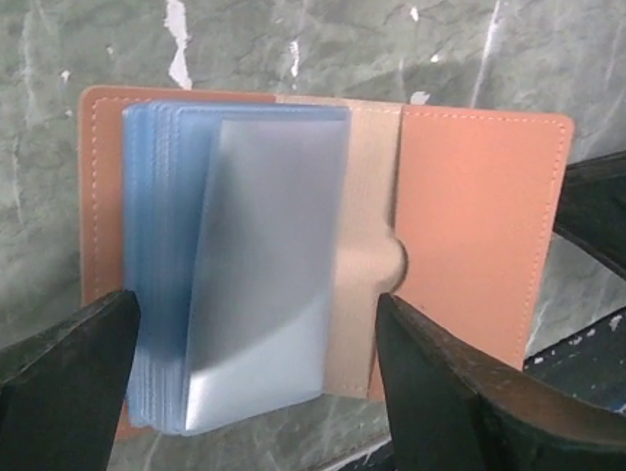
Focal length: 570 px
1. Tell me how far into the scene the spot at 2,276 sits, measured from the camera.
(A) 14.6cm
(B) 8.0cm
A
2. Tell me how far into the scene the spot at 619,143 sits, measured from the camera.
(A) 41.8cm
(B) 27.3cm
B
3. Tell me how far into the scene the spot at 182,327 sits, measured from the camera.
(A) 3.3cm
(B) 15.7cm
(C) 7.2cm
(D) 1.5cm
B
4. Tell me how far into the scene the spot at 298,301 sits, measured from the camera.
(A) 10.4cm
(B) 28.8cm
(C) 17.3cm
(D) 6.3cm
C
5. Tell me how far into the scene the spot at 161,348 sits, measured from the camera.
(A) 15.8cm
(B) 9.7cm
A
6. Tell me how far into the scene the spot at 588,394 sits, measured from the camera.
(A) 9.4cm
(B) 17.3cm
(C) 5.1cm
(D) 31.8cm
D
